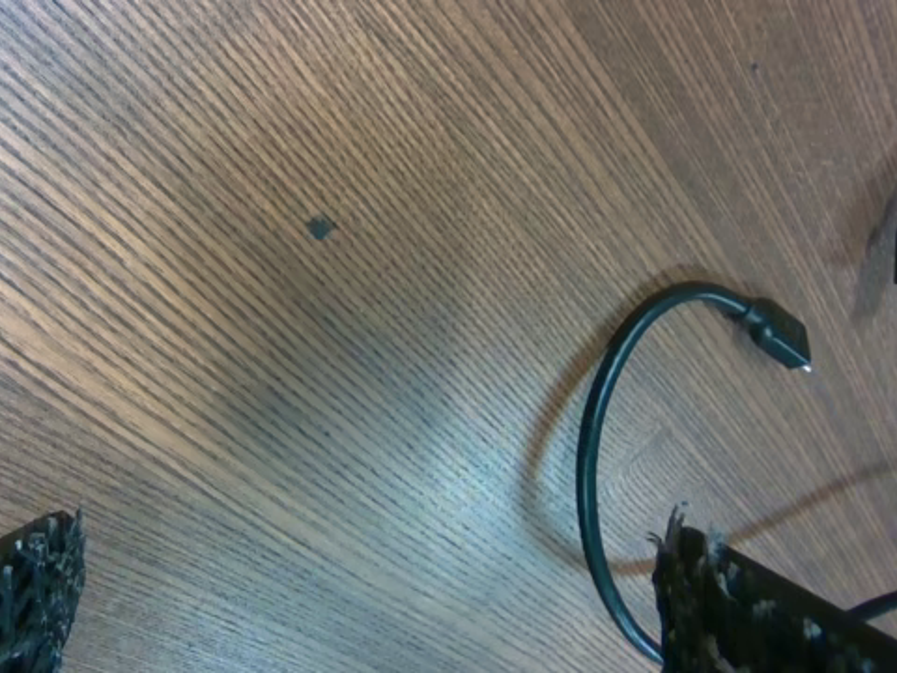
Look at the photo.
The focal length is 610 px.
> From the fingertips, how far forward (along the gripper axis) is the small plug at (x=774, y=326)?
3.8 inches.
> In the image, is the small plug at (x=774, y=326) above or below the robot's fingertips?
Above.
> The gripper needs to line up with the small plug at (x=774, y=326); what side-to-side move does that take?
Right 4.8 inches.
